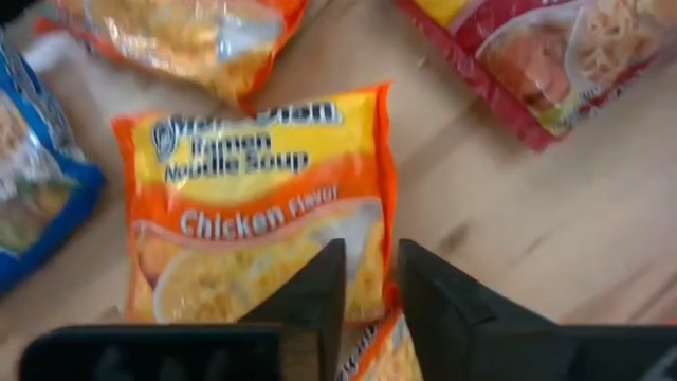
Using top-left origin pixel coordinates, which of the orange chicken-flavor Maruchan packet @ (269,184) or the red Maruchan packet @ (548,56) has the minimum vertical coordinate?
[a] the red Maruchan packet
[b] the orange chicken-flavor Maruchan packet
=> [a]
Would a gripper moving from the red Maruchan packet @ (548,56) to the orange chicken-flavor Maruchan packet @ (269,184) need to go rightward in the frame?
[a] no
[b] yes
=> [a]
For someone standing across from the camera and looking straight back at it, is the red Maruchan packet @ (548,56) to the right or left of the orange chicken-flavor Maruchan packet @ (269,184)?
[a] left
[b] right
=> [a]
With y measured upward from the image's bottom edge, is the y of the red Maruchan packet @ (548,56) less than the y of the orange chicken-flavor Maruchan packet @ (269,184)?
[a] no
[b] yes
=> [a]
